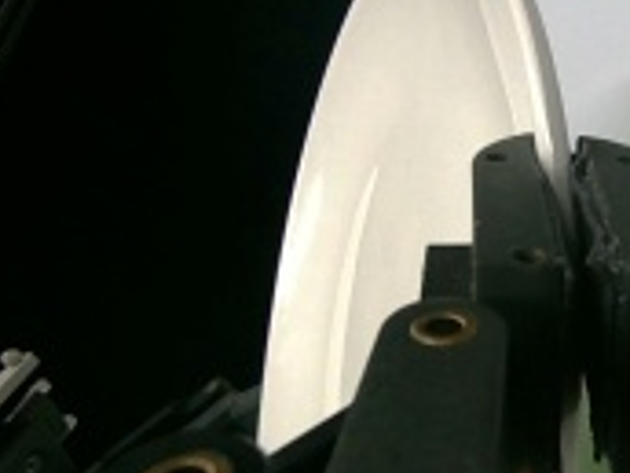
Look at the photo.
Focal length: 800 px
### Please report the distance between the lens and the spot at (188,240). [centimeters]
I'd estimate 126 cm.

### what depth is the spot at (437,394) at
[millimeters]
Maybe 62 mm.

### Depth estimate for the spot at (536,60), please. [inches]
4 in.

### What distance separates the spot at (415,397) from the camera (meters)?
Roughly 0.06 m from the viewpoint.

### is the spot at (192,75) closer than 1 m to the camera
No

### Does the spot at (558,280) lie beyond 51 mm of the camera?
Yes

